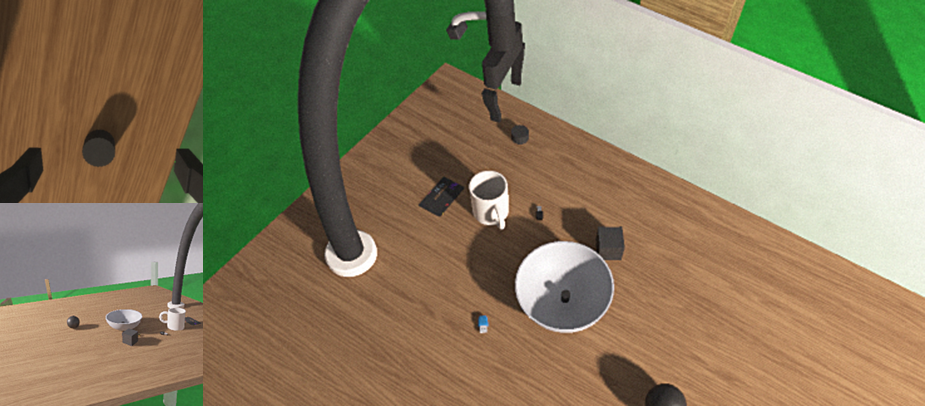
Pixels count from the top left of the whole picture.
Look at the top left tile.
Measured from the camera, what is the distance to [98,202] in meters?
0.286

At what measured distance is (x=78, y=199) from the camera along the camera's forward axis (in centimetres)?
28.6

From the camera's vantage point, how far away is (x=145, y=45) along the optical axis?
0.222 metres

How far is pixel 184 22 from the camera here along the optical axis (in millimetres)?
214

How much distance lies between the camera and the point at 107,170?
27.0 centimetres

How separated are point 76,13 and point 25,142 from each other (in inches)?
6.47

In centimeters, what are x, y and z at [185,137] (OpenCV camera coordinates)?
(31.2, 13.3, 76.4)

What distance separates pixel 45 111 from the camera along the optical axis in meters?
0.249

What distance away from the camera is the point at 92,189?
0.280 metres

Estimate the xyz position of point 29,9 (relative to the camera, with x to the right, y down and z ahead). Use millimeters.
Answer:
(-73, -92, 217)

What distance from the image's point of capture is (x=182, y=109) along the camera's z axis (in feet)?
0.792
